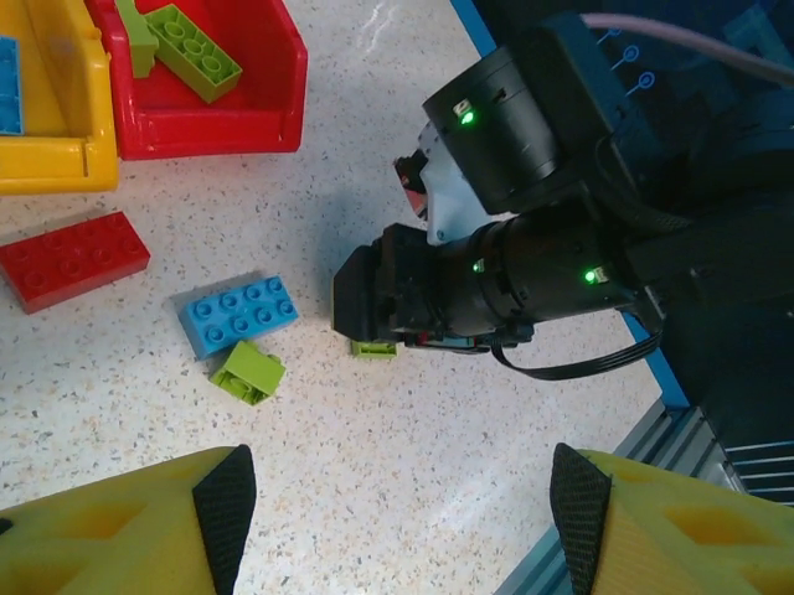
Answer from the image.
To keep a napkin apart from the long red studded plastic brick located at 58,265, which side of the photo, left or right, should it be placed on? -> Right.
Switching this landscape shot to portrait by rotating it 90 degrees to the left, is the long red studded plastic brick located at 58,265 below or above the blue brick located at 252,310? -> Below.
Shifting the gripper to the camera's left: is that moving closer to the blue brick located at 252,310? -> Yes.
